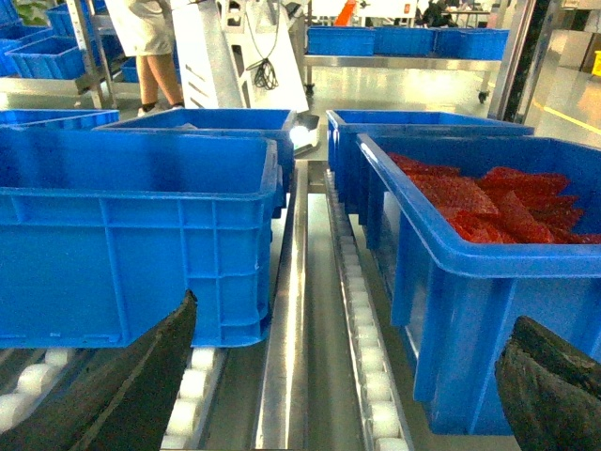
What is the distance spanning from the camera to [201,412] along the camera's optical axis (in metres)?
0.325

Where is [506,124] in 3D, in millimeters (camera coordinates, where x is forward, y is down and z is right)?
(724, -212, 386)

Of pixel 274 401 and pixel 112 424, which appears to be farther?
pixel 274 401

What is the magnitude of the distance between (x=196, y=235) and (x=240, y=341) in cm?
12.2

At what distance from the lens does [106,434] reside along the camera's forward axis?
0.065 metres

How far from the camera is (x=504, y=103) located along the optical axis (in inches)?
34.98

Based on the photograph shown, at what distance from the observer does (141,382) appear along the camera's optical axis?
7.5 centimetres

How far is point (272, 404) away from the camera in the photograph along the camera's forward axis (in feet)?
0.989

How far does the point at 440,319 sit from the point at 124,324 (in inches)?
11.20

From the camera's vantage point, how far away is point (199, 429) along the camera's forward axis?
12.23 inches

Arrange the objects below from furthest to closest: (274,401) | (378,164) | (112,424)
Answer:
(378,164)
(274,401)
(112,424)

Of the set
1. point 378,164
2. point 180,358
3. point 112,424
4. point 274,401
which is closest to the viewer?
point 112,424

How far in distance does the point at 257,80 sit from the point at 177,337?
1.683m

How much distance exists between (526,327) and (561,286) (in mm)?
179

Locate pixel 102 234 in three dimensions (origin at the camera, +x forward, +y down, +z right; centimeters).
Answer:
(31.8, 0.1, -17.4)

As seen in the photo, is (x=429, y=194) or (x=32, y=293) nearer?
(x=32, y=293)

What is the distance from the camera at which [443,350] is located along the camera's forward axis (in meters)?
0.277

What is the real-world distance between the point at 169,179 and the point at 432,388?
519mm

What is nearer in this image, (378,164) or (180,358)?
(180,358)

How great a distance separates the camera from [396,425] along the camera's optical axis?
30.9 cm

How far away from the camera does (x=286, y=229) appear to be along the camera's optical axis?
2.117ft

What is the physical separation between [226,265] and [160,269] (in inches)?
2.34

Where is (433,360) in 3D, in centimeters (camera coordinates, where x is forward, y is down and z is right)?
(29.5, 10.0, 9.9)
